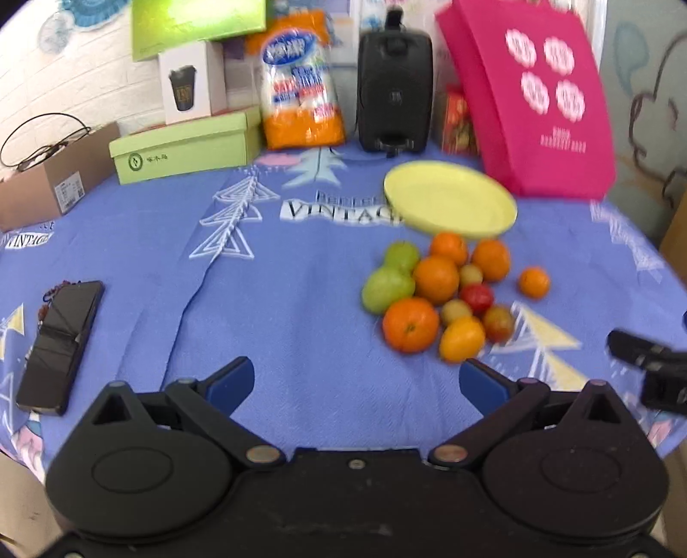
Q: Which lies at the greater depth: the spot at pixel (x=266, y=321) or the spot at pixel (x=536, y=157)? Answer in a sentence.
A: My answer is the spot at pixel (x=536, y=157).
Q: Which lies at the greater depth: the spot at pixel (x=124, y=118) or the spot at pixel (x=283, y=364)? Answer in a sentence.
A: My answer is the spot at pixel (x=124, y=118).
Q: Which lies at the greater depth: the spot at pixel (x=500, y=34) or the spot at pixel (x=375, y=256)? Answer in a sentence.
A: My answer is the spot at pixel (x=500, y=34).
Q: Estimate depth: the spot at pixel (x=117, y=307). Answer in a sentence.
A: That's 26.4 centimeters.
